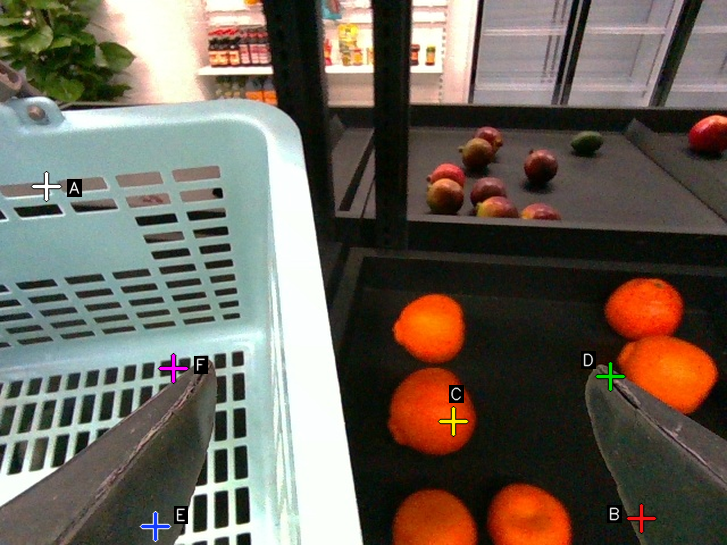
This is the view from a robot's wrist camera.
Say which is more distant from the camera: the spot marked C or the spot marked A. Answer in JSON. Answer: {"estimate": "spot marked C"}
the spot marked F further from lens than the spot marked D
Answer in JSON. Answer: {"estimate": true}
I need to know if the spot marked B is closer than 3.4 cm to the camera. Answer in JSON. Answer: {"estimate": false}
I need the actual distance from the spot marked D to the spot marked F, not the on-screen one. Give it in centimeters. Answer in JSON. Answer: {"estimate_cm": 31.7}
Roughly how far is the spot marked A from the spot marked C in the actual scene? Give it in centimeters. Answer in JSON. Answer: {"estimate_cm": 38.5}
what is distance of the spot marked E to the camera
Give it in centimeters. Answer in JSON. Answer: {"estimate_cm": 7.7}
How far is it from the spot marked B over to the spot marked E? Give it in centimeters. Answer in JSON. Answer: {"estimate_cm": 8.8}
